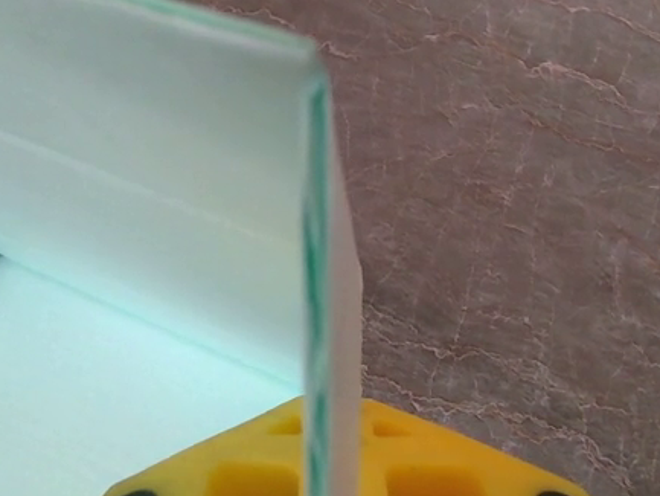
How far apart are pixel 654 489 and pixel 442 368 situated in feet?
0.256

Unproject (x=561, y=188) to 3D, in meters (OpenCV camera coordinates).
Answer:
(0.093, -0.024, 0.235)

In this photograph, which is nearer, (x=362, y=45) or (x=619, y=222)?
(x=619, y=222)

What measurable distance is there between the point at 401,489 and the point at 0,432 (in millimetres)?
177

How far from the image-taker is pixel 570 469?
0.200m

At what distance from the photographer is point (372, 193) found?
234 mm

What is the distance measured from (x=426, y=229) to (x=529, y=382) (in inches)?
2.59

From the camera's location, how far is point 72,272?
19.5 cm

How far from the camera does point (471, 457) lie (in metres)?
0.073

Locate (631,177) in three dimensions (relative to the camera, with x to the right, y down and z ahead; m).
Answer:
(0.123, -0.028, 0.236)

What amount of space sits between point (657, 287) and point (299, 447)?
0.193 m

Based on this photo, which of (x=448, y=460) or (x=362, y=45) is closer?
(x=448, y=460)

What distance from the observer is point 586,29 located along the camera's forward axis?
262 millimetres

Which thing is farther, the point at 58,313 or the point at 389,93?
the point at 389,93

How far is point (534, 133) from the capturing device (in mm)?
243

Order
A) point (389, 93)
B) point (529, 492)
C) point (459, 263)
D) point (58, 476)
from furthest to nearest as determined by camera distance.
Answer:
point (389, 93) → point (459, 263) → point (58, 476) → point (529, 492)

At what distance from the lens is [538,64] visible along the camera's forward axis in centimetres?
25.5

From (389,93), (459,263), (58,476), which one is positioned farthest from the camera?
(389,93)

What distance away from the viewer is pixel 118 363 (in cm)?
20.9

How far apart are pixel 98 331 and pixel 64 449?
0.038 metres

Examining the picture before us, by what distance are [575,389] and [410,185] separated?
0.095 m

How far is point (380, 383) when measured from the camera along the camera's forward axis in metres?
0.210

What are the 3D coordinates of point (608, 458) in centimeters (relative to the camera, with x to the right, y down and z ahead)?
(9.3, 7.0, 20.1)
